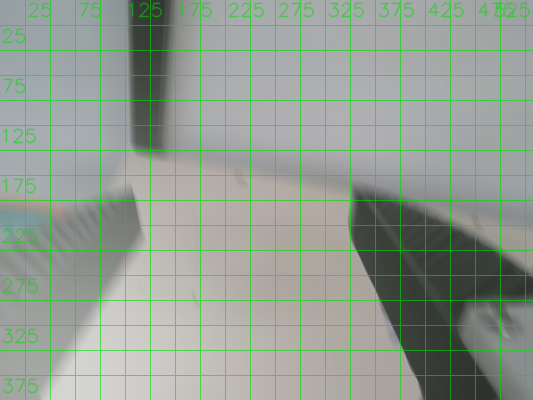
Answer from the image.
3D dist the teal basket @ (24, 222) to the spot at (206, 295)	0.286 meters.
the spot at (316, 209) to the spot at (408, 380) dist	0.250 meters.
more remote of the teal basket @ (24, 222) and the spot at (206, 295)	The teal basket @ (24, 222).
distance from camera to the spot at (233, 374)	0.313 meters.
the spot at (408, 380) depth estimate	0.357 meters.
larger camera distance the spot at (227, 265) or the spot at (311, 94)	The spot at (311, 94).
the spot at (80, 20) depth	0.407 meters.
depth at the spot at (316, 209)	0.506 meters.
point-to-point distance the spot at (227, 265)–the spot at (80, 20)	0.360 meters.
